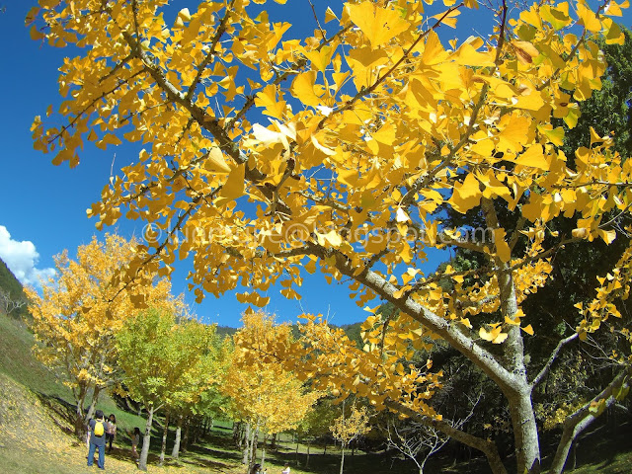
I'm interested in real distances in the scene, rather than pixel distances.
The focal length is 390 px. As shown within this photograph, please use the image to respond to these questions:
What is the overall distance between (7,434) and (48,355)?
11.8 feet

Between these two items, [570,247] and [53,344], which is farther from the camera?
[53,344]

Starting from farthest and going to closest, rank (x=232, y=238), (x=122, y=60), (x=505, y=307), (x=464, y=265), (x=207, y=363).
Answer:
(x=207, y=363) → (x=464, y=265) → (x=505, y=307) → (x=232, y=238) → (x=122, y=60)

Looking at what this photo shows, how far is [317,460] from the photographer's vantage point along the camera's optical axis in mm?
30672

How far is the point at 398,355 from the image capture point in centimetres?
202

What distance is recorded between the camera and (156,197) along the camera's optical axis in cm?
164

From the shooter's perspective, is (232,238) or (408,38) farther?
(232,238)

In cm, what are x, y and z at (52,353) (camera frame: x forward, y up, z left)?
(1505, -448, 1016)

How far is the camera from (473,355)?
1.78m

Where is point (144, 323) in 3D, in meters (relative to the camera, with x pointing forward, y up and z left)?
(15.28, -3.39, 6.72)

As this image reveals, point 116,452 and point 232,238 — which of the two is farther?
point 116,452

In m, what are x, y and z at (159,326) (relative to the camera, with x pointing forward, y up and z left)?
(15.37, -3.52, 6.17)

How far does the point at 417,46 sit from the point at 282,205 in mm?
628

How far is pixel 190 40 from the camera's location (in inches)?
47.0

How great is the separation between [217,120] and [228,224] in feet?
1.65

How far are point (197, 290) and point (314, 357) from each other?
78 centimetres

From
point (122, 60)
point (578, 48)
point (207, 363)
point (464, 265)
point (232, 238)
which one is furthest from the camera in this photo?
point (207, 363)

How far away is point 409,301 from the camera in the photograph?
5.21ft

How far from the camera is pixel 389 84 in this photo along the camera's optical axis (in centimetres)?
136

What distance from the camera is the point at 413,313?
5.23 feet

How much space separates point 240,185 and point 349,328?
168ft

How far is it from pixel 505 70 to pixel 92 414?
18.4 metres

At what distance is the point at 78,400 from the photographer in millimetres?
15008
